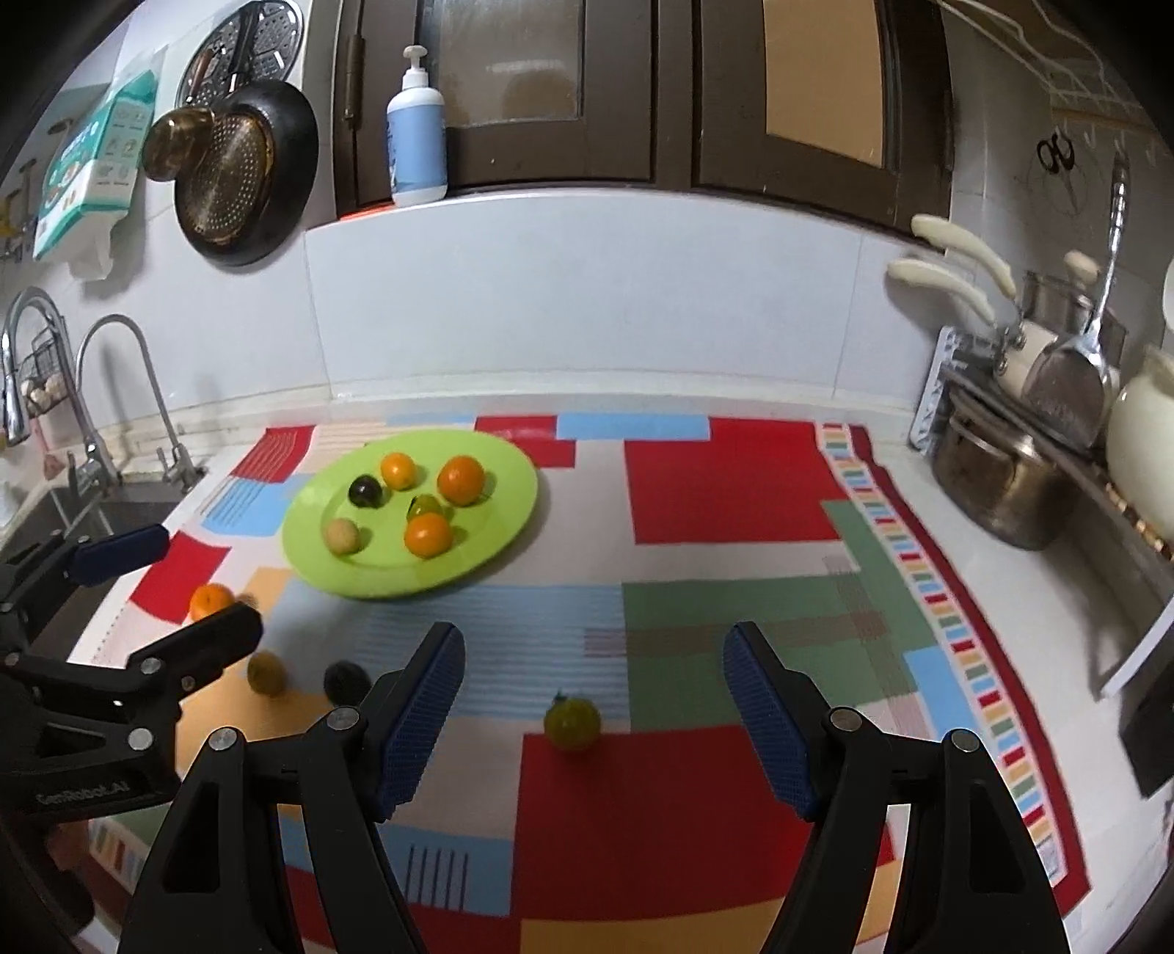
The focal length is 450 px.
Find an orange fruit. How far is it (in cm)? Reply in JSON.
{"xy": [462, 478], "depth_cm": 33.3}
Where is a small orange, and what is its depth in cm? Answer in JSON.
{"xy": [210, 597], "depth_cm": 22.1}
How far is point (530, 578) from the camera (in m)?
0.30
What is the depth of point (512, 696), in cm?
22.6
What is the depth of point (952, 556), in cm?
31.0
